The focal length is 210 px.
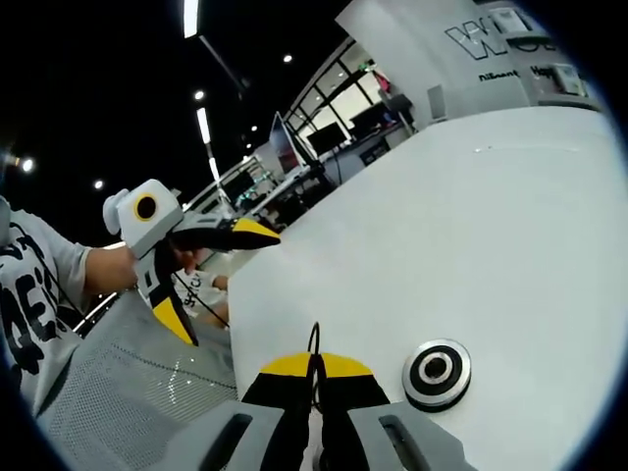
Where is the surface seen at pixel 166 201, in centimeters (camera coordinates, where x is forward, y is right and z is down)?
(17.6, -15.9, -5.3)

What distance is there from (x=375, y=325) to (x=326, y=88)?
3.753 metres

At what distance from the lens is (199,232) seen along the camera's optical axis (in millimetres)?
191

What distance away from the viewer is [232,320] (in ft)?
1.127

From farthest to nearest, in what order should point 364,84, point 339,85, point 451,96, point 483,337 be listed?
point 339,85 > point 364,84 > point 451,96 > point 483,337

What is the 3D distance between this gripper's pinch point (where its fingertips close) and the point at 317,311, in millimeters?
107

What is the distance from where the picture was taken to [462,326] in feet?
0.377

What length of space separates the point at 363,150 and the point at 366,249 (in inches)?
65.53

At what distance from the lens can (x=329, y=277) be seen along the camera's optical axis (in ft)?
0.913

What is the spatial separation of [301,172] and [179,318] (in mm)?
608

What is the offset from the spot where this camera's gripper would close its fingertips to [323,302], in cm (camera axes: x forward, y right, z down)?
(11.5, 0.5, -0.1)

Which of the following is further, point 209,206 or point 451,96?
point 209,206

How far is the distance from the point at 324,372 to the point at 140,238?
0.676 feet

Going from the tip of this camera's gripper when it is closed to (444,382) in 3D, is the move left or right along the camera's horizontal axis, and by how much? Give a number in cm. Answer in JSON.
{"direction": "right", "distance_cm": 6.6}

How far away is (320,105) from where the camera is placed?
3008 millimetres

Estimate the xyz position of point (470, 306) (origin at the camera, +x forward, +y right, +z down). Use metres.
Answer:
(0.122, 0.117, 0.042)

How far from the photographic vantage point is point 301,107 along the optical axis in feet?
10.945

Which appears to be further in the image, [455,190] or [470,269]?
[455,190]

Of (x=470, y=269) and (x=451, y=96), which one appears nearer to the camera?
(x=470, y=269)

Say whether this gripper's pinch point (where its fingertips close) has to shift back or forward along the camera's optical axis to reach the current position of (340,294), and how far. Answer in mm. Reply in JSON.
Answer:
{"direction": "forward", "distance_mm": 109}

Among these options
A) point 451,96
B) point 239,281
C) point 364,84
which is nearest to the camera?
point 239,281

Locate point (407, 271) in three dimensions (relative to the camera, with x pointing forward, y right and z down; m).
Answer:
(0.198, 0.094, 0.021)

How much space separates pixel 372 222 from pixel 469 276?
20.8 cm

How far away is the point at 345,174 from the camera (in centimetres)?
172.0

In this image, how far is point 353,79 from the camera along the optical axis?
2.248 m

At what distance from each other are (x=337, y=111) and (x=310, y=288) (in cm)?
357.5

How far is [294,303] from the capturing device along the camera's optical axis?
0.895ft
